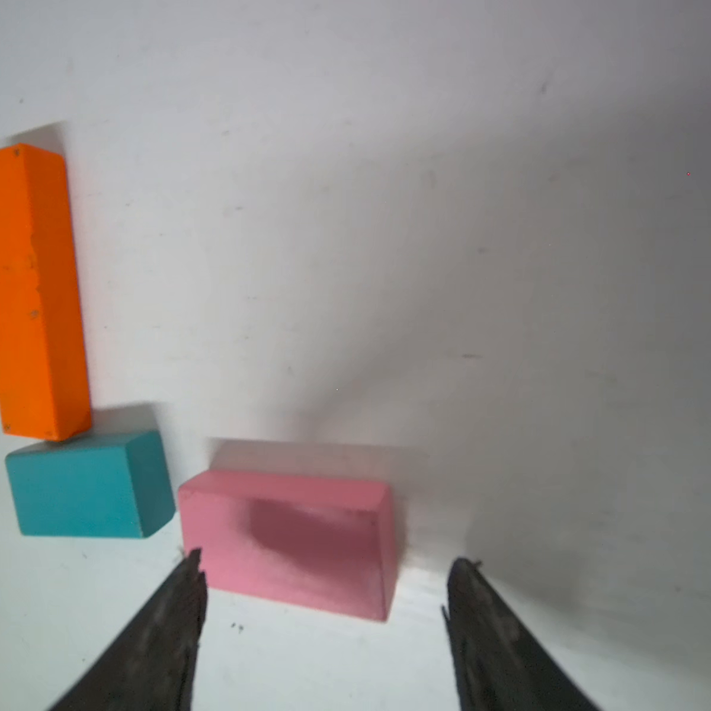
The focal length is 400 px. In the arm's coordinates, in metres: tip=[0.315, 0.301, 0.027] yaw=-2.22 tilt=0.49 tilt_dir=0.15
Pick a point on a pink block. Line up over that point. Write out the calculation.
Pink block: pixel (296, 539)
Where the gripper would land: (341, 571)
Offset right in the picture ≈ -0.013 m
Offset up in the picture ≈ 0.005 m
Picture right, in the arm's axes = (cos(yaw), sin(yaw)) = (cos(-2.22), sin(-2.22)) = (-0.605, -0.797)
Picture up, in the arm's axes = (-sin(yaw), cos(yaw)) = (0.797, -0.605)
Move = offset right × picture right + offset up × picture up = -0.013 × (-0.605, -0.797) + 0.005 × (0.797, -0.605) = (0.012, 0.007) m
New position = tip + move = (0.315, 0.301) + (0.012, 0.007) = (0.327, 0.308) m
Length of the move = √(0.012² + 0.007²) = 0.014 m
Lined up before moving (within 0.02 m)? 0.014 < 0.02, so yes
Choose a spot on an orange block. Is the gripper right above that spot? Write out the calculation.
Orange block: pixel (19, 188)
Where the gripper would land: (341, 571)
Offset right in the picture ≈ -0.101 m
Offset up in the picture ≈ 0.092 m
Picture right, in the arm's axes = (cos(yaw), sin(yaw)) = (cos(-2.22), sin(-2.22)) = (-0.605, -0.797)
Picture up, in the arm's axes = (-sin(yaw), cos(yaw)) = (0.797, -0.605)
Move = offset right × picture right + offset up × picture up = -0.101 × (-0.605, -0.797) + 0.092 × (0.797, -0.605) = (0.134, 0.025) m
New position = tip + move = (0.315, 0.301) + (0.134, 0.025) = (0.449, 0.326) m
Length of the move = √(0.134² + 0.025²) = 0.136 m
Lined up (within 0.02 m)? 0.136 ≥ 0.02, so no
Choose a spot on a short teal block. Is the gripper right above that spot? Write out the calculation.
Short teal block: pixel (90, 484)
Where the gripper would land: (341, 571)
Offset right in the picture ≈ -0.082 m
Offset up in the picture ≈ 0.008 m
Picture right, in the arm's axes = (cos(yaw), sin(yaw)) = (cos(-2.22), sin(-2.22)) = (-0.605, -0.797)
Picture up, in the arm's axes = (-sin(yaw), cos(yaw)) = (0.797, -0.605)
Move = offset right × picture right + offset up × picture up = -0.082 × (-0.605, -0.797) + 0.008 × (0.797, -0.605) = (0.056, 0.061) m
New position = tip + move = (0.315, 0.301) + (0.056, 0.061) = (0.371, 0.362) m
Length of the move = √(0.056² + 0.061²) = 0.083 m
Lined up (within 0.02 m)? 0.083 ≥ 0.02, so no
